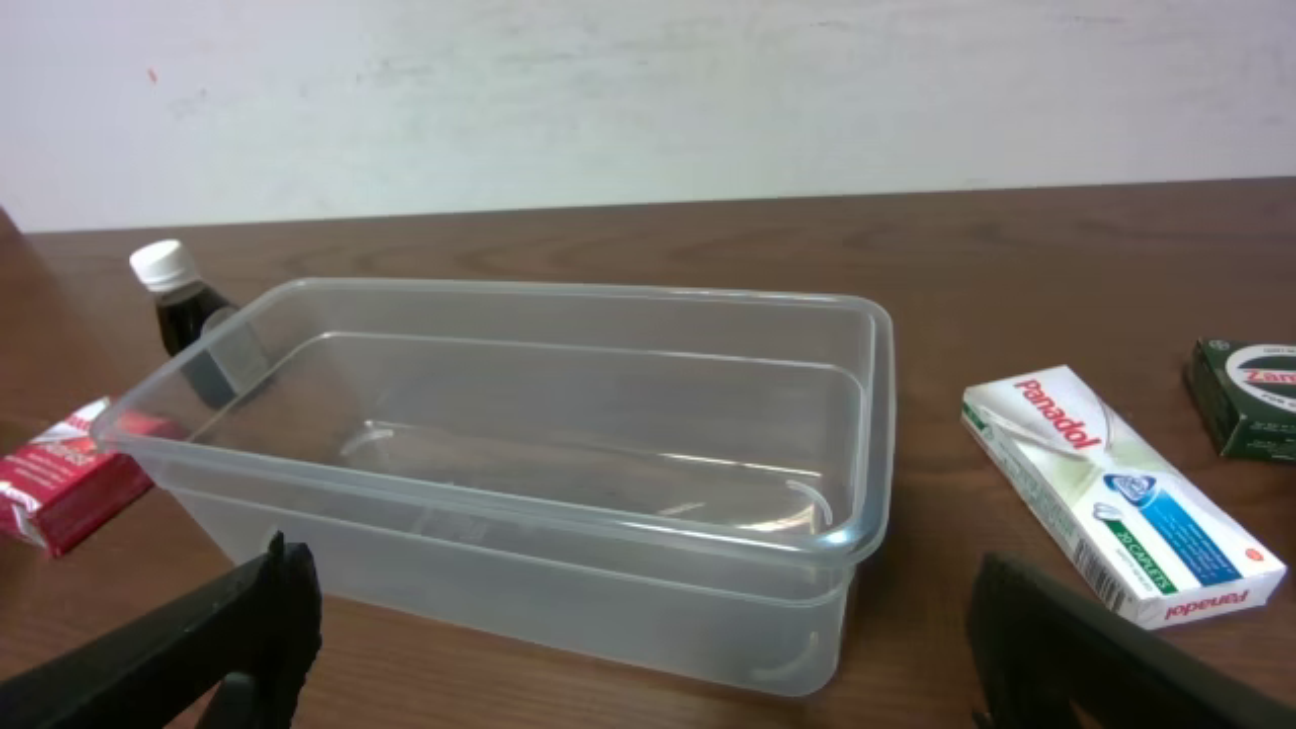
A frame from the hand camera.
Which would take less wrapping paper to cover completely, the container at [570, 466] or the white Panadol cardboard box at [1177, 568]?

The white Panadol cardboard box.

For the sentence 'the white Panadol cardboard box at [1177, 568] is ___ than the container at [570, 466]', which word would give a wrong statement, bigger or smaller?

Bigger.

